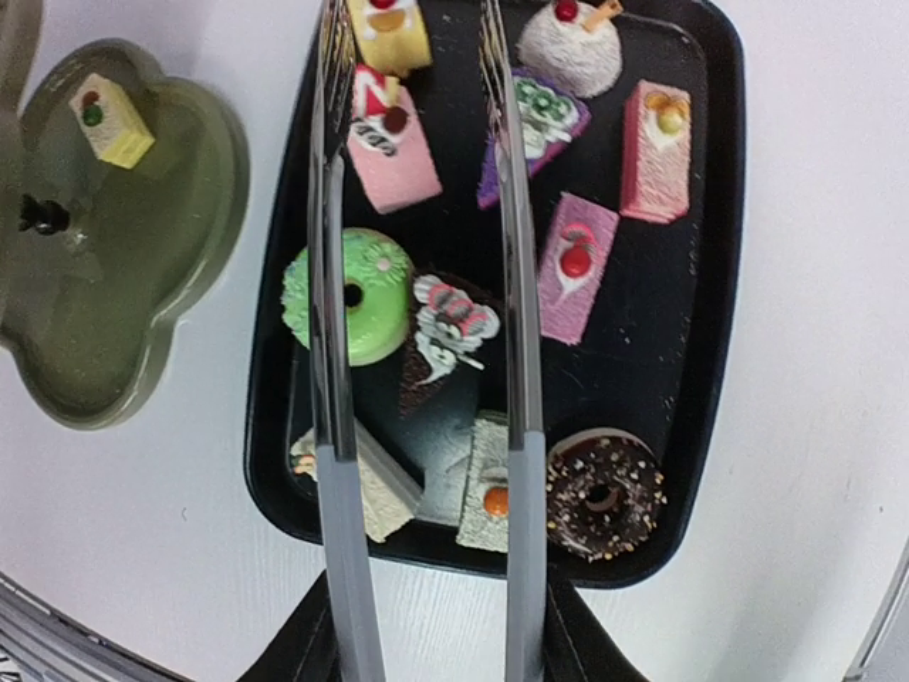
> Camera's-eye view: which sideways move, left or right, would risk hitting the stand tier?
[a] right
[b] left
b
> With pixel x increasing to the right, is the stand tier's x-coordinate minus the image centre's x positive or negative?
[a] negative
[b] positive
a
